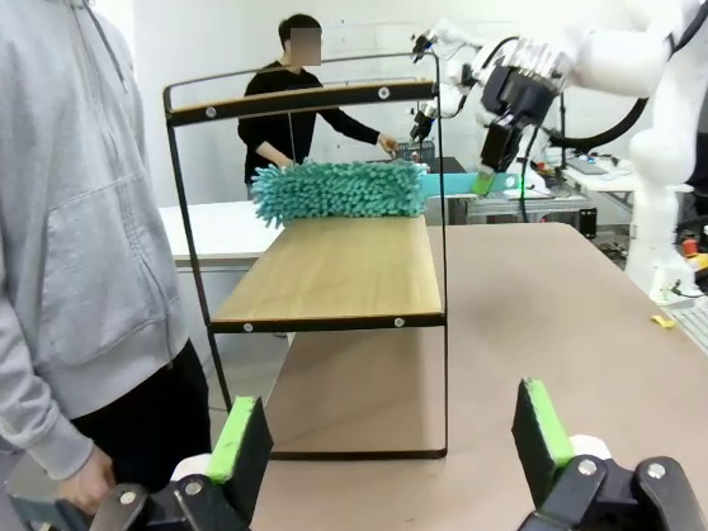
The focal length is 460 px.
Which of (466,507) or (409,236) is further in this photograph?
(409,236)

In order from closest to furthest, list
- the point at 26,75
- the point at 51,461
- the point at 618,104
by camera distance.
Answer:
the point at 26,75
the point at 51,461
the point at 618,104

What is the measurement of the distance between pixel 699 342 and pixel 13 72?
1.163 meters

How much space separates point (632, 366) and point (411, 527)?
1.196 ft

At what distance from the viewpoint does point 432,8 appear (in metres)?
3.193

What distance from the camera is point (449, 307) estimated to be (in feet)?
2.362

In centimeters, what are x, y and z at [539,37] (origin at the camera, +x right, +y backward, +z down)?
(25.3, -53.9, -31.1)

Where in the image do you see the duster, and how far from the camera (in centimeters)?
(335, 190), 65.9 centimeters

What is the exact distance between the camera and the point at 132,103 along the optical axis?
553 mm

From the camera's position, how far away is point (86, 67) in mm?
436

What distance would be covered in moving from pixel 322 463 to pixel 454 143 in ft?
10.487

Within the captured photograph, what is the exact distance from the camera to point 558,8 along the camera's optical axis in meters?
3.072

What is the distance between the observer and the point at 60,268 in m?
0.397

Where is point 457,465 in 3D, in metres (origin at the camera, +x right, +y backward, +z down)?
(0.098, -0.402, 0.190)

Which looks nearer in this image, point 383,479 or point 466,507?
point 466,507

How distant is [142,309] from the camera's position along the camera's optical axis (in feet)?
1.616

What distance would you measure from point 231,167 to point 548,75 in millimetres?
2652

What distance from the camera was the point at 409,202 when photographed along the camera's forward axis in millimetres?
632
